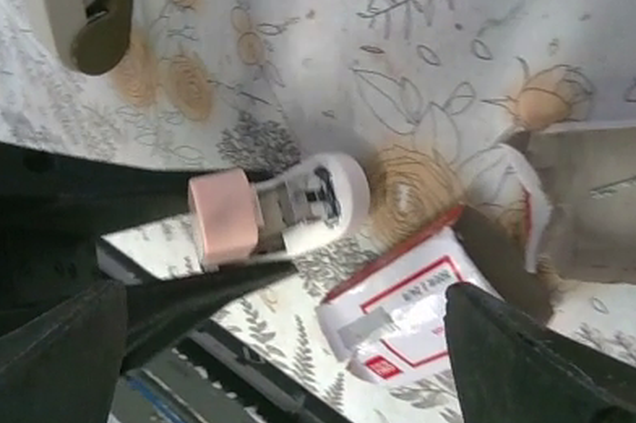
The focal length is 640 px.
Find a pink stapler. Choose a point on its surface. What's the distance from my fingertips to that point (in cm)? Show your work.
Where the fingertips would meet: at (285, 294), depth: about 14.9 cm
Pink stapler: at (284, 216), depth: about 19.6 cm
Ahead = object depth - fingertip depth = 19.6 - 14.9 = 4.7 cm
Right of the fingertips: about 0.0 cm
Down from the fingertips: about -1.8 cm
Distance = sqrt(ahead^2 + right^2 + down^2) = sqrt(4.7^2 + 0.0^2 + (-1.8)^2) = 5.0 cm
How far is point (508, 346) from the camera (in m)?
0.10
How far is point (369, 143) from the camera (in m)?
0.20
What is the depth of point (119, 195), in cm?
20.1
